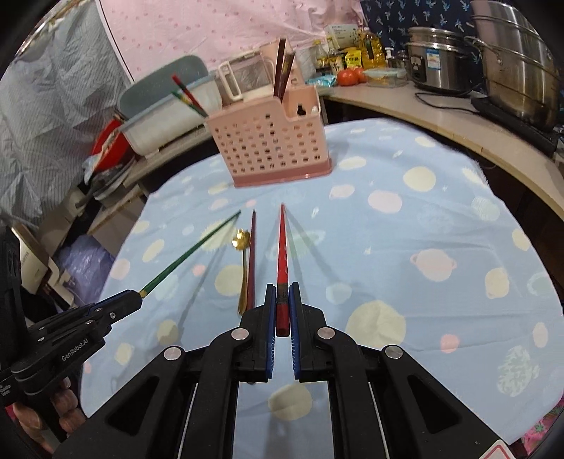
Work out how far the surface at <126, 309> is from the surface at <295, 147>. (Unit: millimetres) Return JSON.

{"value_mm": 311}

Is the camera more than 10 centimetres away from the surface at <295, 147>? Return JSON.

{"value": true}

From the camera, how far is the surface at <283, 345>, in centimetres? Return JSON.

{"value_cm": 17.7}

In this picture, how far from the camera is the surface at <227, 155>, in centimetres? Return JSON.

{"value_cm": 35.9}

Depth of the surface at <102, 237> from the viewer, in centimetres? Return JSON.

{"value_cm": 71.4}

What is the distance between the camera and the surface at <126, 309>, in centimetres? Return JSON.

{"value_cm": 14.7}

